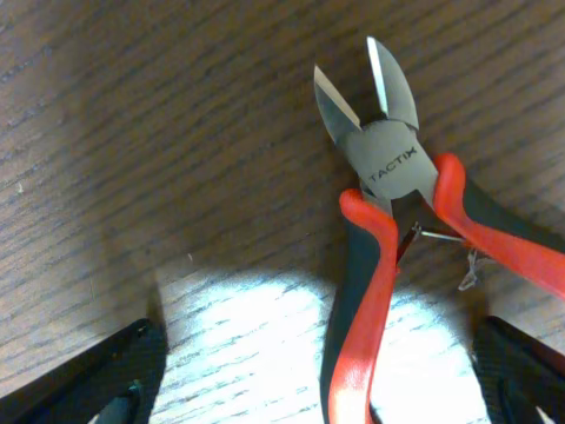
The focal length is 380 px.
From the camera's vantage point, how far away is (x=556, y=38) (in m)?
0.069

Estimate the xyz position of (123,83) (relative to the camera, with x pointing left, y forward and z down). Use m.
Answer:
(0.032, 0.080, -0.026)

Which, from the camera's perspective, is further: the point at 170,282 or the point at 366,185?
the point at 170,282

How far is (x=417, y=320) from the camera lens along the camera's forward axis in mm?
93

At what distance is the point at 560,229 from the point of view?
8.2 centimetres

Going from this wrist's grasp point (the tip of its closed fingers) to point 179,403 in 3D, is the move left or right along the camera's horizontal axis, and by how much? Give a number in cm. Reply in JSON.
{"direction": "left", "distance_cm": 3.5}

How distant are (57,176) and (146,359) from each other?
0.150 ft

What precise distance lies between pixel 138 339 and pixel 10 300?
3.9 centimetres

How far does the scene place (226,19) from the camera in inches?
2.92

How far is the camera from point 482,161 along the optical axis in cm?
7.8

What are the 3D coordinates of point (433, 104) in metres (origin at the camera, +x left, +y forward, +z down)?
(-0.031, 0.076, -0.022)

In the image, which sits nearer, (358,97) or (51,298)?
(358,97)

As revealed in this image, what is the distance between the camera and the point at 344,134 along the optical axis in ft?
0.232

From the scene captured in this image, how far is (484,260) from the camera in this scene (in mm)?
86

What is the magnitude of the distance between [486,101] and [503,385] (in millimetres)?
61

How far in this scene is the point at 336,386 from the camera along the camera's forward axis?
0.087 meters

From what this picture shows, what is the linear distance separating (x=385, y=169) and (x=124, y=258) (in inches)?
2.52

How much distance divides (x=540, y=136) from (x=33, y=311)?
126mm

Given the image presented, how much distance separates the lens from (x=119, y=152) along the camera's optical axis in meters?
0.085

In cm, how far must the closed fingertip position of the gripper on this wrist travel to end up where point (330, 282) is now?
1.9

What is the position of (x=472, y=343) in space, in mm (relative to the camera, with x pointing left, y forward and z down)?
(-48, 93, 33)

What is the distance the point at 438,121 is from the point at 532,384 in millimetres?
54

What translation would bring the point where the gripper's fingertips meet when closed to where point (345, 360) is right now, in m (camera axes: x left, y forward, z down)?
(-0.007, -0.011, -0.001)
